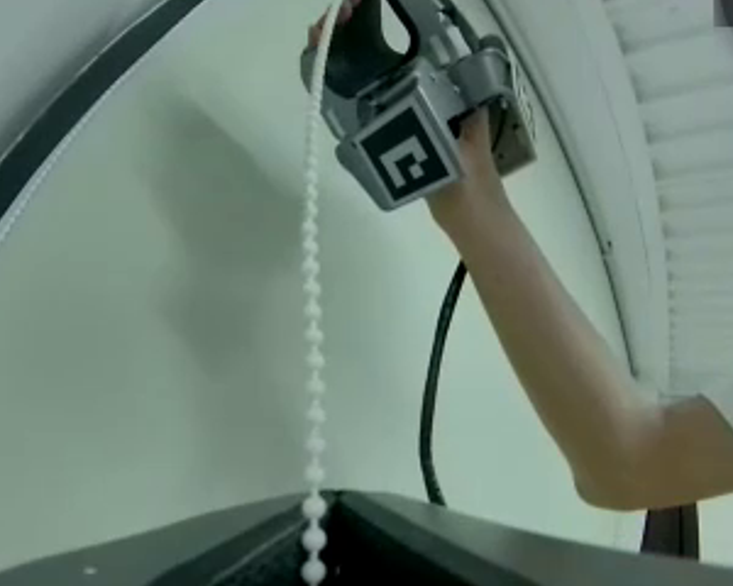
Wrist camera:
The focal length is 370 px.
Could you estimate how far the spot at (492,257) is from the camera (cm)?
25.5 centimetres
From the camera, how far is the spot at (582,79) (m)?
1.017 metres
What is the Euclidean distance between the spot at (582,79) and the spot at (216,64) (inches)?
46.8 inches
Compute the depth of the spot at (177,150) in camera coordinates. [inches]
10.8 inches
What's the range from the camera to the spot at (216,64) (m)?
0.307 metres
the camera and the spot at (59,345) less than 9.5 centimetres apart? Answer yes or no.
No
